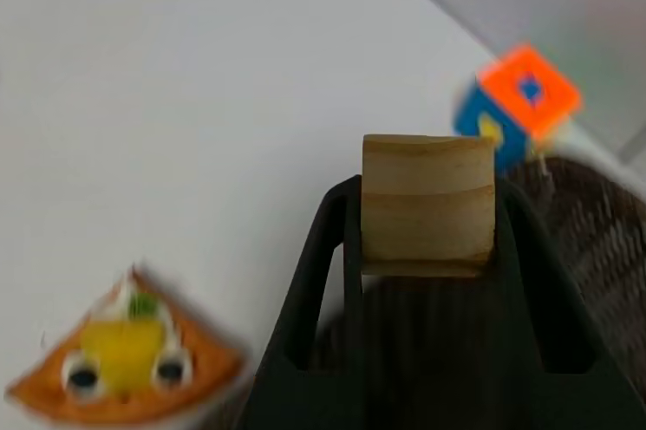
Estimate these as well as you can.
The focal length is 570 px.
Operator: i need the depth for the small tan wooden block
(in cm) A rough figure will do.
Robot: approx. 12 centimetres
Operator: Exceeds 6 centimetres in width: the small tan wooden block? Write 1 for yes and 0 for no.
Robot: 0
